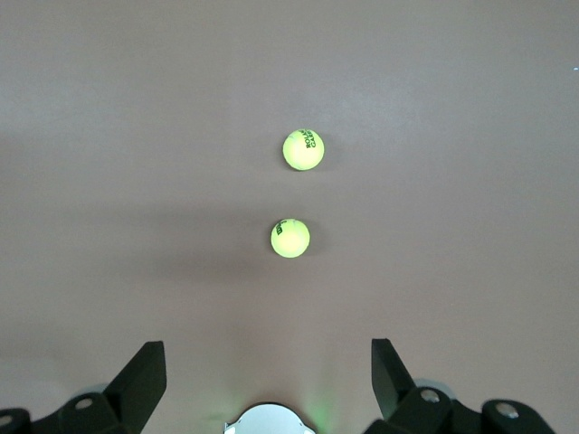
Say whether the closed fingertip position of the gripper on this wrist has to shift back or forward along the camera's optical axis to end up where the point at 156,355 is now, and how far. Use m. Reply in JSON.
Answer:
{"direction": "back", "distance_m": 0.025}

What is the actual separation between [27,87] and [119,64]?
169mm

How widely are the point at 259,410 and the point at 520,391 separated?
1.744ft

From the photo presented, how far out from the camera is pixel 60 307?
0.681 m

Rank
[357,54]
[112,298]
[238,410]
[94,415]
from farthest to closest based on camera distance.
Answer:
[238,410] > [112,298] > [357,54] > [94,415]

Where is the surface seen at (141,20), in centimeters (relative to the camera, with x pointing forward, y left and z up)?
(58.2, 25.2, 33.3)

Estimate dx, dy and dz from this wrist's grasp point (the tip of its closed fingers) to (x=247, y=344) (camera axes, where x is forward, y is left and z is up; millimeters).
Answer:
(528, 76, -191)

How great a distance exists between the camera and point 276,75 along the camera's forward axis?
0.597m

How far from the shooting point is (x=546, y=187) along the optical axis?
2.050ft

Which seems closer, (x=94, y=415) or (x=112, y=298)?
(x=94, y=415)

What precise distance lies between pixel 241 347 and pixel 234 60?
535mm

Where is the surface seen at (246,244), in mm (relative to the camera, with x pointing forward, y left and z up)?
(653, 84, -49)

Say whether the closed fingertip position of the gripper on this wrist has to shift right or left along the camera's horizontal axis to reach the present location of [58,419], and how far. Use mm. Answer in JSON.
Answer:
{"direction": "left", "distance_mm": 56}

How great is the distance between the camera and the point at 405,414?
0.318ft

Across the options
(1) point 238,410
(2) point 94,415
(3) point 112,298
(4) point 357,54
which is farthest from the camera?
(1) point 238,410

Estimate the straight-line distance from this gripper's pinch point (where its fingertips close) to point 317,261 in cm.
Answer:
49.8

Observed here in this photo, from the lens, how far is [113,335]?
0.691 m

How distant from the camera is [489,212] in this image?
2.082ft

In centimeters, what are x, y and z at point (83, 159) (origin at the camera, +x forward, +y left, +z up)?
(62.6, 37.5, 10.6)

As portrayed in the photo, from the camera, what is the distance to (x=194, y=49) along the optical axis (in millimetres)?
590

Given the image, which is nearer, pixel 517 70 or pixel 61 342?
pixel 517 70

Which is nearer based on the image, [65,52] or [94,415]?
[94,415]

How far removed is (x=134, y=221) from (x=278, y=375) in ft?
1.353

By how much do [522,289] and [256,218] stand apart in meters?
0.524

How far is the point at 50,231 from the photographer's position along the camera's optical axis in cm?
65.2

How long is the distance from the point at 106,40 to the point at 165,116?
0.512 ft

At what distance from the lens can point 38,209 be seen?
0.644 meters
